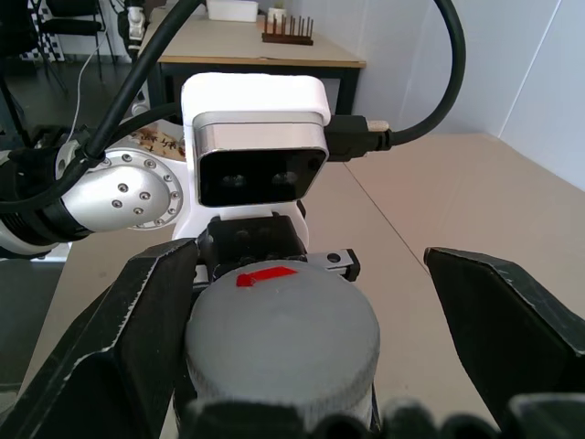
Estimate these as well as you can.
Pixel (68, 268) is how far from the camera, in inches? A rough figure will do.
15 inches
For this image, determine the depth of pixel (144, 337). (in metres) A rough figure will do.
0.06 metres
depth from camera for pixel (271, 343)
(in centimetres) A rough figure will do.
8 centimetres
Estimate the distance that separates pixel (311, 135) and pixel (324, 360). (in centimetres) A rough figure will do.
7 centimetres
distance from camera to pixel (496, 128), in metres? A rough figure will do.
0.80 metres
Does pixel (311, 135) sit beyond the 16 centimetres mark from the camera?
No
